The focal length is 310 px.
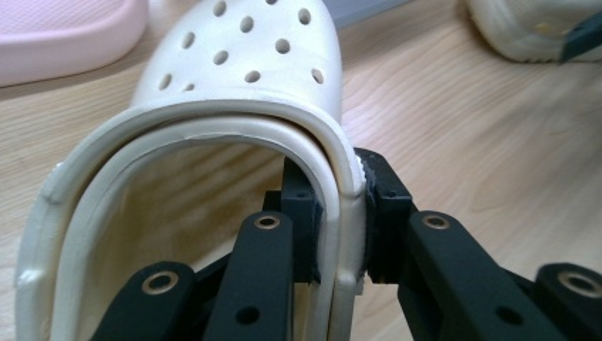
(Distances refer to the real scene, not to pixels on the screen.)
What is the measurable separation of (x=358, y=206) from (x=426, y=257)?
0.03 metres

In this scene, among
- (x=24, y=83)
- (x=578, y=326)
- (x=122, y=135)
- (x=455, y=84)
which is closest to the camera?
(x=578, y=326)

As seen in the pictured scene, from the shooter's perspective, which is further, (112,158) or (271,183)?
(271,183)

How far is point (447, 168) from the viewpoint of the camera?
0.22 m

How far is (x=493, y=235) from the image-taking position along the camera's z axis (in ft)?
0.69

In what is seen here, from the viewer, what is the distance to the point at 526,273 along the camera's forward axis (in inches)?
8.09

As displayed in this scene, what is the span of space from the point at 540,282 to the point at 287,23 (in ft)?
0.39

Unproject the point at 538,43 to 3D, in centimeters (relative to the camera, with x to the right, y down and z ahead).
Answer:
(21.7, -11.6, 27.9)

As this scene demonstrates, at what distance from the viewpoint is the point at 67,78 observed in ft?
0.59

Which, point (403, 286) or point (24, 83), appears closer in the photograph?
point (403, 286)

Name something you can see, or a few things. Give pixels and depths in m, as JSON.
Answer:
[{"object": "cream perforated clog", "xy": [242, 64], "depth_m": 0.103}]

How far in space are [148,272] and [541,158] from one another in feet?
0.98

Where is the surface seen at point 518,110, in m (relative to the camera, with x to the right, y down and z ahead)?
(0.192, -0.054, 0.270)

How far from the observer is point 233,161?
18.5 cm

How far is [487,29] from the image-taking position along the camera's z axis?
0.899ft

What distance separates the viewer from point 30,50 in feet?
0.52

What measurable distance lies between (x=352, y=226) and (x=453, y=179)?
0.547 ft

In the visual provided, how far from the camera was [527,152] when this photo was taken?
251 mm
